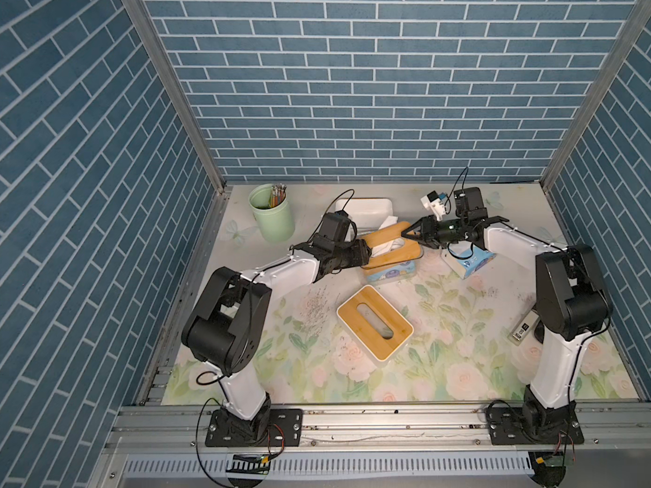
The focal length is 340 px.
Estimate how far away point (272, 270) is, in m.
0.570
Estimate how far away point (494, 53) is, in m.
0.910
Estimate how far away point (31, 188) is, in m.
0.572
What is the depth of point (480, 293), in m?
0.965
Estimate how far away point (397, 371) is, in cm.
82.9
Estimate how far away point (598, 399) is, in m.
0.800
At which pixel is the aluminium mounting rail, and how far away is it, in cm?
(134, 430), 76.0 cm
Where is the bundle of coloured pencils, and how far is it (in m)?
(278, 192), 0.958 m
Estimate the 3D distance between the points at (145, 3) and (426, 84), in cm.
72.1
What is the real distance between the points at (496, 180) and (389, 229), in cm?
54.0
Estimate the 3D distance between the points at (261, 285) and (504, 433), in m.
0.623
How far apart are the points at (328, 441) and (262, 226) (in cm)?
57.9
